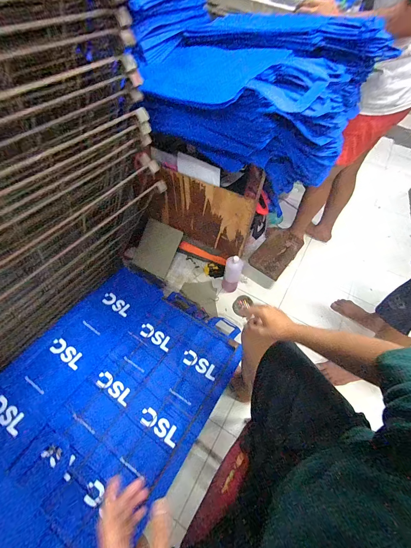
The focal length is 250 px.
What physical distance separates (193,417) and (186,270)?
0.740 metres

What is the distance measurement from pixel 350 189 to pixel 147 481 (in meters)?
1.492

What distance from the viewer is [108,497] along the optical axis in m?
0.303

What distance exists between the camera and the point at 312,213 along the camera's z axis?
4.855ft

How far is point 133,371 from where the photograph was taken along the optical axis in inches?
36.31

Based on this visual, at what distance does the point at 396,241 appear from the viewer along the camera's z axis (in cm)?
171.8

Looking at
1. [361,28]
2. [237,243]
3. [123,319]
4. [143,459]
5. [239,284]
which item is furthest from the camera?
[239,284]

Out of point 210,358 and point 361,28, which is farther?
point 210,358

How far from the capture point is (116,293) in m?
1.079

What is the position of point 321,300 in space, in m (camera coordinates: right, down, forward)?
(0.651, 0.147, 1.416)

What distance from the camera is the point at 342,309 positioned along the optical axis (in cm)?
131.5

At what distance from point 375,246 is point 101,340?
5.674ft

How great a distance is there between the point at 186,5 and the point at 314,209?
1.081 m

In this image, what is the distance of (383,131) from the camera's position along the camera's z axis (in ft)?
3.306

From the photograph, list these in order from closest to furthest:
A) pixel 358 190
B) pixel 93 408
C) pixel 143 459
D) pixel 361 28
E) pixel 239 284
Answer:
pixel 361 28 → pixel 143 459 → pixel 93 408 → pixel 239 284 → pixel 358 190

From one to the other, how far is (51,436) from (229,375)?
1.988 feet

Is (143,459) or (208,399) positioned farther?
(208,399)

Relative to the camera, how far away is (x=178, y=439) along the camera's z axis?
0.817 metres

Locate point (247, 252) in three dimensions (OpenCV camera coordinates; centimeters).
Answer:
(23.2, -11.8, 137.3)

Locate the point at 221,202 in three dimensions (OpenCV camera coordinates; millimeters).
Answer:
(66, -293, 1032)

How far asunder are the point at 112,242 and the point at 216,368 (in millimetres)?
720

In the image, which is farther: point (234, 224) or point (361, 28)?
point (234, 224)

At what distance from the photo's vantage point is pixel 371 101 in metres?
0.907
